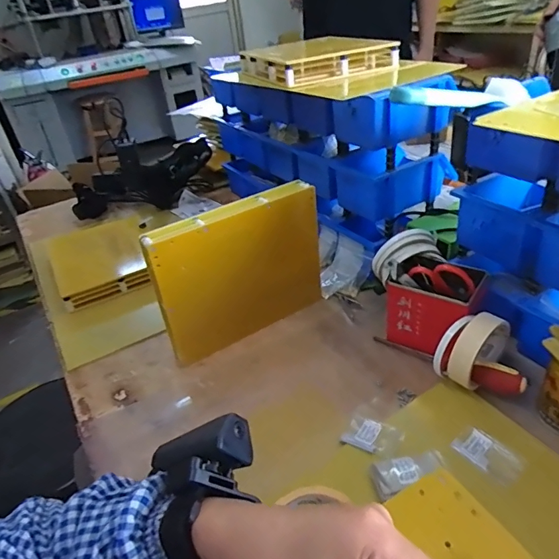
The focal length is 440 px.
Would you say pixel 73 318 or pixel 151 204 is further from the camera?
pixel 151 204

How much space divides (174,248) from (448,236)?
0.384 m

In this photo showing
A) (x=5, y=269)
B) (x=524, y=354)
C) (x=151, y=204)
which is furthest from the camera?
(x=5, y=269)

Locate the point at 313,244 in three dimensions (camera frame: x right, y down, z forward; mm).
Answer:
(51, -52, 666)

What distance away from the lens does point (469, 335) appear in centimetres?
49.0

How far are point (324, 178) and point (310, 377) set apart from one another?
34.1cm

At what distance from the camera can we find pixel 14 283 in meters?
2.118

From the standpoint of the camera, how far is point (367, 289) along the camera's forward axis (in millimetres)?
724

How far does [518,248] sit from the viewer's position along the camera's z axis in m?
0.525

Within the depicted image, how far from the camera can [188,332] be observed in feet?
2.044

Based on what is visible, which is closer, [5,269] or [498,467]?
[498,467]

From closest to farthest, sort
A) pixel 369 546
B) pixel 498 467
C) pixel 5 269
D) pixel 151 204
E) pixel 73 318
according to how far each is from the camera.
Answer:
1. pixel 369 546
2. pixel 498 467
3. pixel 73 318
4. pixel 151 204
5. pixel 5 269

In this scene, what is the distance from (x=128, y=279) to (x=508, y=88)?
639mm

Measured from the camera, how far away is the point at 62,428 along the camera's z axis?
0.936 metres

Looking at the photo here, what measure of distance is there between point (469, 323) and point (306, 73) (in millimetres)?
452

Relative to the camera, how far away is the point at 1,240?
81.71 inches

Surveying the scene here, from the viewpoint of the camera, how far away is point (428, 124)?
64.5 centimetres

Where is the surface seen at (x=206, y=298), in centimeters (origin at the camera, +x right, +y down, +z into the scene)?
(-10.0, 2.6, 61.1)

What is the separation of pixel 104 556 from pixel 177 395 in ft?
0.974

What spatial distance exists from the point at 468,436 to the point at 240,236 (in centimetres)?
35.6

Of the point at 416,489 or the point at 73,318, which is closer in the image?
the point at 416,489

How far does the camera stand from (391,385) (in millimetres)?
549

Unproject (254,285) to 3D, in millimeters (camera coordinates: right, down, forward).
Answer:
(-36, 9, 646)
